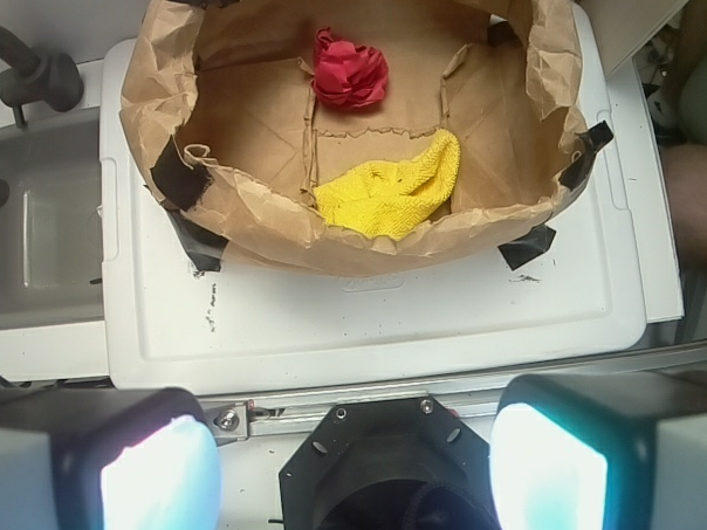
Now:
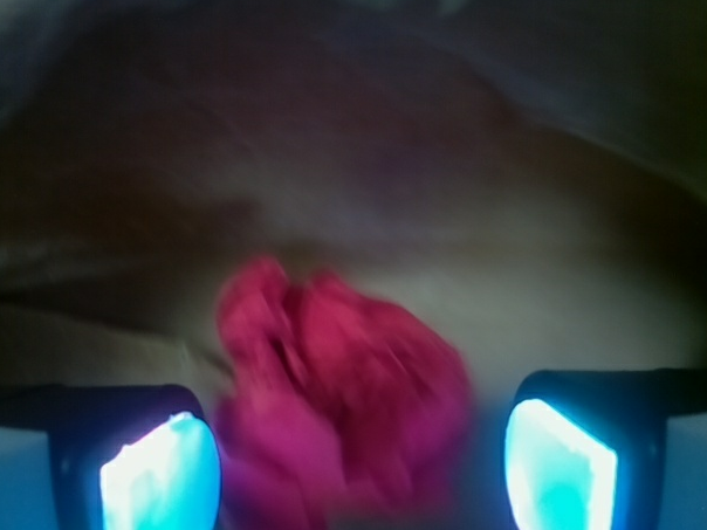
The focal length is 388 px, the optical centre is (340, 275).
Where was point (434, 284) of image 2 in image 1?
[375, 46]
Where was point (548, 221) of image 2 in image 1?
[411, 24]
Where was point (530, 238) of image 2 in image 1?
[406, 29]
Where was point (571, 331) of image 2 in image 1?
[421, 57]
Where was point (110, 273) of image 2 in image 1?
[261, 54]
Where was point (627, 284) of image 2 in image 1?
[440, 41]
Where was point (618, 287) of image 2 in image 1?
[437, 42]
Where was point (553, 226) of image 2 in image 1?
[413, 25]
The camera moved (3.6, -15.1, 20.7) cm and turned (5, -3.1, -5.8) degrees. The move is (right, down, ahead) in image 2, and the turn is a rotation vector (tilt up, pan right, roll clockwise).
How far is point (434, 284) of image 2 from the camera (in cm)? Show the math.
Same point in image 1: (375, 46)
Lens distortion: small
Corrected for the turn = (375, 46) rotated by (-5, 3.1, 5.8) degrees = (415, 93)
Disparity in y = 93 - 284 = -191 px
Pixels from centre = 93 - 275 = -182 px
Depth = (focal length · move down - pixels from centre · move ahead) / disparity = (388 · (-15.1) - (-182) · 20.7) / (-191) = (-5858.8 - (-3767.4)) / (-191) = -2091.4 / (-191) = 10.9 cm
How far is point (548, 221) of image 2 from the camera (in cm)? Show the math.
Same point in image 1: (411, 24)
Lens distortion: too large to triangulate
Depth ≈ 10.1 cm
